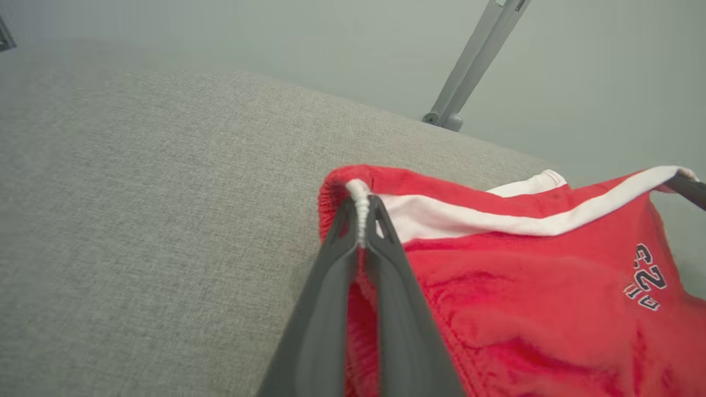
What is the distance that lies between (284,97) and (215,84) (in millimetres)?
63

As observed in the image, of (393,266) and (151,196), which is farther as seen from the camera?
(151,196)

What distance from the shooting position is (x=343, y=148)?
0.225m

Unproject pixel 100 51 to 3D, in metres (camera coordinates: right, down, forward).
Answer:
(-0.247, -0.131, 0.243)

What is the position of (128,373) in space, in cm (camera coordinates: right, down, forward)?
(-9.2, 7.6, 10.1)

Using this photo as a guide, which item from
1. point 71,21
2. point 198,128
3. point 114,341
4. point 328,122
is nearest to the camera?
point 114,341

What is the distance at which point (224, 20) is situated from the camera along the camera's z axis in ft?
1.664

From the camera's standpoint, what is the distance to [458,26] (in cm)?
48.4

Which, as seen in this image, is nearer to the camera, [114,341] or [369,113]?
[114,341]

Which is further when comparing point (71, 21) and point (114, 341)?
point (71, 21)

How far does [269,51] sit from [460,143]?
0.445 metres

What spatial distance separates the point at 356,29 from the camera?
1.645 ft

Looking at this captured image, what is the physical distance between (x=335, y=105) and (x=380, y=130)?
0.056 metres

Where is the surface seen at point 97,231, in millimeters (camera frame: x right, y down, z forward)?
(-134, 24, 132)

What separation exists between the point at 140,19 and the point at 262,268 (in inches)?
25.84

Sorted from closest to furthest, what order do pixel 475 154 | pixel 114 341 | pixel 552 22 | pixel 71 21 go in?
pixel 114 341 < pixel 475 154 < pixel 552 22 < pixel 71 21

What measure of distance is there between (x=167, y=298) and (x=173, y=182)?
7.2 cm

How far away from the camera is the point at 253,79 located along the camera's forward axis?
270 millimetres

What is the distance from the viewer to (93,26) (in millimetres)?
526

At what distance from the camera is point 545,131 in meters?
0.628

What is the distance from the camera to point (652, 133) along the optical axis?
0.600 metres

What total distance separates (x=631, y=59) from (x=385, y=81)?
1.578 feet

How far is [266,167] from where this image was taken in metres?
0.189
